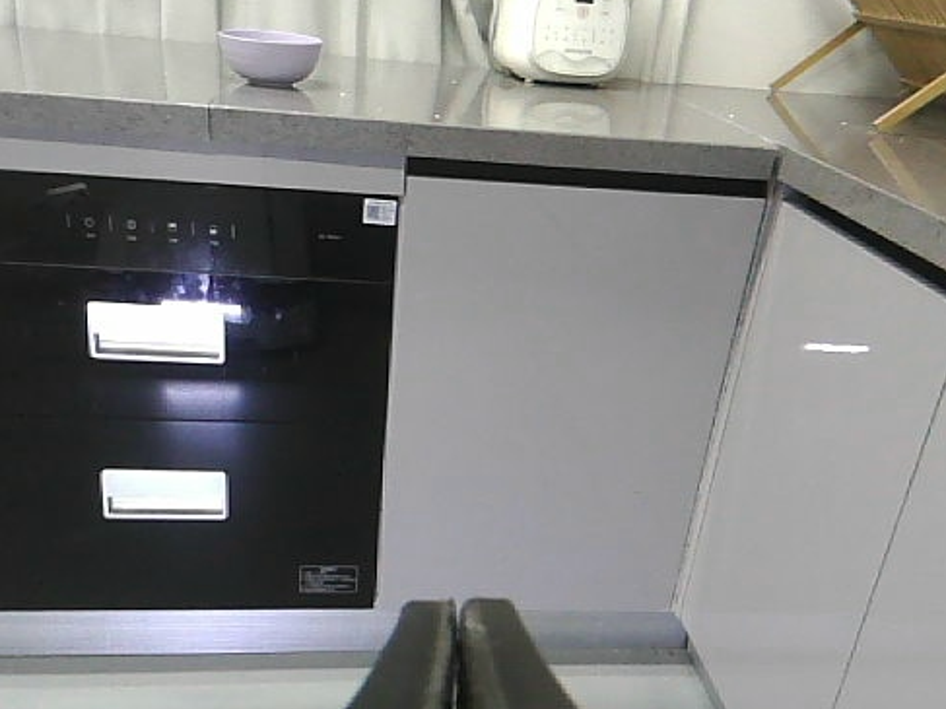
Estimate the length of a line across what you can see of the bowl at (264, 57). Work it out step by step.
Actual size ≈ 11.8 cm
Edges: (224, 57), (317, 57)
Apparent size = 317 - 224 = 93 px
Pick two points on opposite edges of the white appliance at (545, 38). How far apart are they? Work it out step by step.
Actual size ≈ 23.5 cm
Edges: (490, 38), (626, 38)
Apparent size = 626 - 490 = 136 px
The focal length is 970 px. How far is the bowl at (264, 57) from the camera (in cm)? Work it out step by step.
Distance = focal length · actual size / apparent size = 970 · 11.8 / 93 = 123.1 cm
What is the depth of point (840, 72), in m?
1.793
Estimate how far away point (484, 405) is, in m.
1.316
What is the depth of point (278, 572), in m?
1.398
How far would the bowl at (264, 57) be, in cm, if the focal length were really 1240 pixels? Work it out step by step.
Distance = focal length · actual size / apparent size = 1240 · 11.8 / 93 = 157.3 cm
